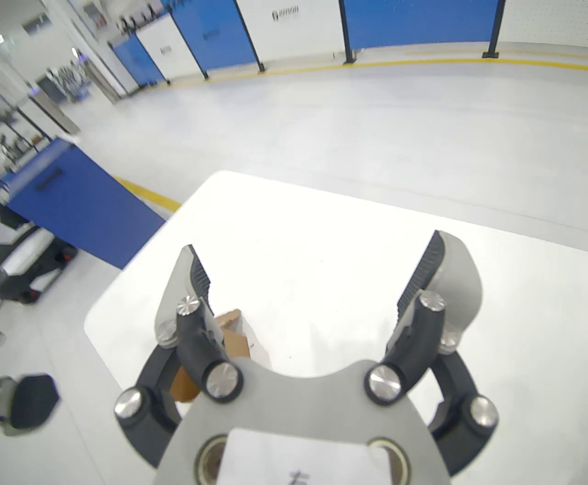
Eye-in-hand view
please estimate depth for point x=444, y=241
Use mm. 84 mm
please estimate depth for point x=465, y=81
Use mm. 1843 mm
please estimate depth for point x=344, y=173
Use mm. 1587 mm
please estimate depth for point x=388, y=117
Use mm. 1819 mm
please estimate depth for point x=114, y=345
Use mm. 468 mm
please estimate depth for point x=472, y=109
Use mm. 1608 mm
